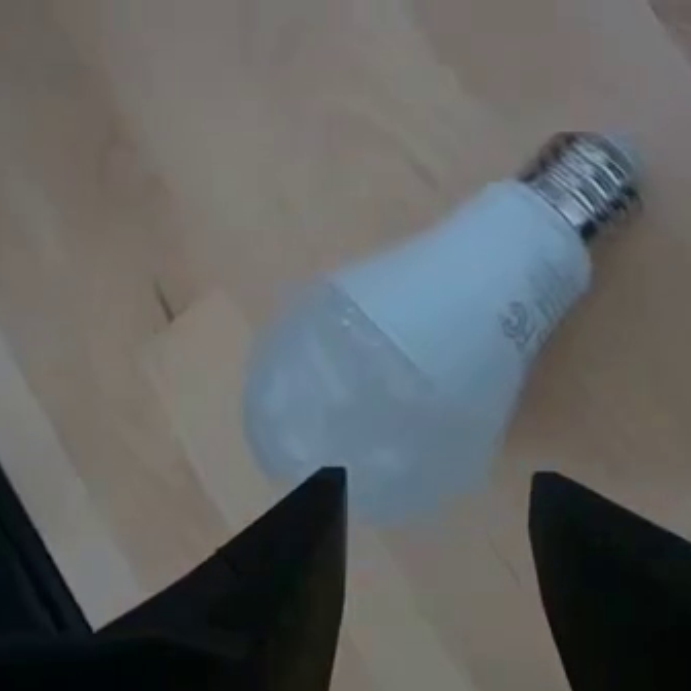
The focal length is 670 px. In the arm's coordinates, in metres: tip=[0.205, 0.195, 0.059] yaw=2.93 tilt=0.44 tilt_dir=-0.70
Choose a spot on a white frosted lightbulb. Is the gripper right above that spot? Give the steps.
White frosted lightbulb: pixel (404, 371)
Where the gripper would land: (477, 454)
Offset right in the picture ≈ -0.012 m
Offset up in the picture ≈ 0.016 m
Picture right, in the arm's axes = (cos(yaw), sin(yaw)) = (cos(2.93), sin(2.93)) = (-0.978, 0.210)
Picture up, in the arm's axes = (-sin(yaw), cos(yaw)) = (-0.210, -0.978)
Move = offset right * picture right + offset up * picture up = -0.012 * (-0.978, 0.210) + 0.016 * (-0.210, -0.978) = (0.008, -0.018) m
Goal = tip + move = (0.205, 0.195) + (0.008, -0.018) = (0.213, 0.177) m
Distance to move = sqrt(0.008^2 + (-0.018)^2) = 0.01970 m
Lined up (within 0.02 m)? 0.01970 < 0.02, so yes
